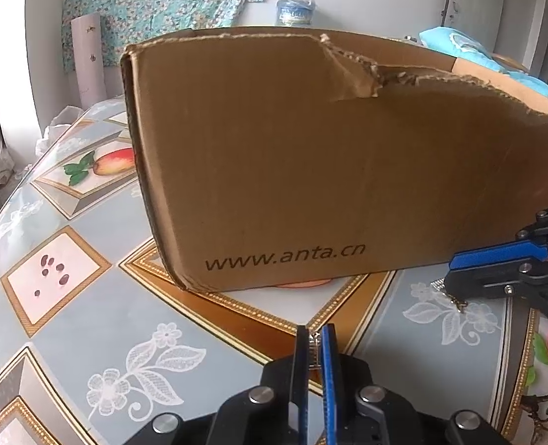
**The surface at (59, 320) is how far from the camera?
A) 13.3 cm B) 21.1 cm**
A) 13.3 cm

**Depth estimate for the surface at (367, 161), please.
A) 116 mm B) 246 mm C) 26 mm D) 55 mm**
A) 116 mm

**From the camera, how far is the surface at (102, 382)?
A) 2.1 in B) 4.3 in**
B) 4.3 in

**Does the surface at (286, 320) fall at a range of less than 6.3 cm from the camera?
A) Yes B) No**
B) No

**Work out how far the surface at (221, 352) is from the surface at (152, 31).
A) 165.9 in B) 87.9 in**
B) 87.9 in

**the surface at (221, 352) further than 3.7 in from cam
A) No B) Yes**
B) Yes

